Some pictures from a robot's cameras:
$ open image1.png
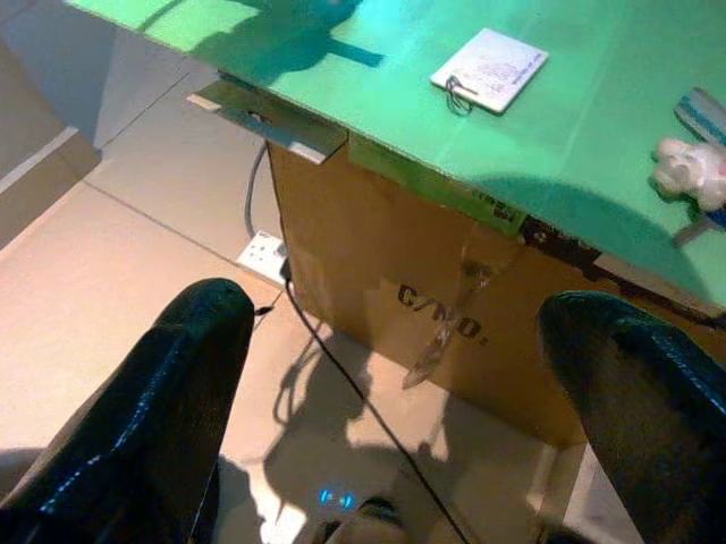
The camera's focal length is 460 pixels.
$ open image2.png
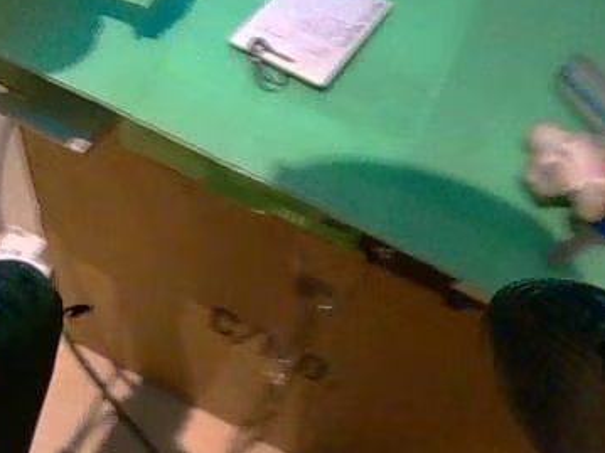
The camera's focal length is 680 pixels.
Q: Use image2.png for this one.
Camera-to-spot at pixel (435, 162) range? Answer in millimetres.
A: 296
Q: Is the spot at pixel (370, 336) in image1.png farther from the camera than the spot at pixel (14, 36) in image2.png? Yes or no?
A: Yes.
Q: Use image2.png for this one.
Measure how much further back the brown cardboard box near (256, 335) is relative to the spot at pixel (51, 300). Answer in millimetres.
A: 466
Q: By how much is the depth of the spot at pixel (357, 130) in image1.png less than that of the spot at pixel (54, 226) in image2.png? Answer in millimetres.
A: 311
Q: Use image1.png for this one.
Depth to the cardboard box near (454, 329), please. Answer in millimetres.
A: 558
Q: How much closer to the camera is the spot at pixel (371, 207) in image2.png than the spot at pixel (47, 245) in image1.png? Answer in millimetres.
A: 594
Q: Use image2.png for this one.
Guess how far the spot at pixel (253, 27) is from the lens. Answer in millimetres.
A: 318
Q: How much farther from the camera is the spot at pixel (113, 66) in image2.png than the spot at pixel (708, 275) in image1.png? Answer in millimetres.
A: 65
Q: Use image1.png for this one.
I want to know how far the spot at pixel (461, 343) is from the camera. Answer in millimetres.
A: 586
